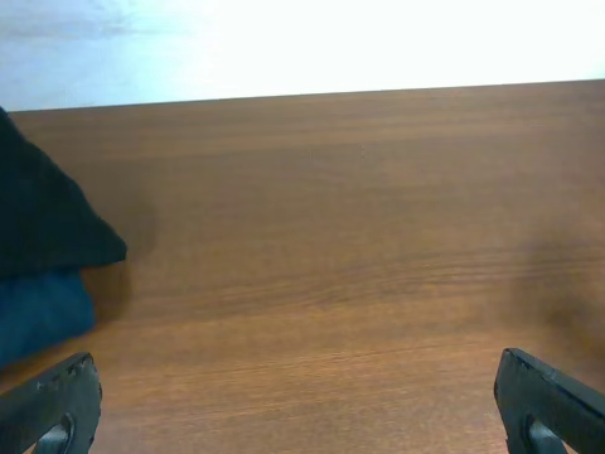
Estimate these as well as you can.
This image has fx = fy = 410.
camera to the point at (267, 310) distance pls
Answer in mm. Roughly 427 mm
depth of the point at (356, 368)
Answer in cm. Roughly 38.7 cm
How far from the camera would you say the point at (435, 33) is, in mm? Roughly 676 mm
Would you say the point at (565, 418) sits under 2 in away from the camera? No
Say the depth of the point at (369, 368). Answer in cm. Roughly 38.8 cm
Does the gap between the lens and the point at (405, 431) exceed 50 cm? No
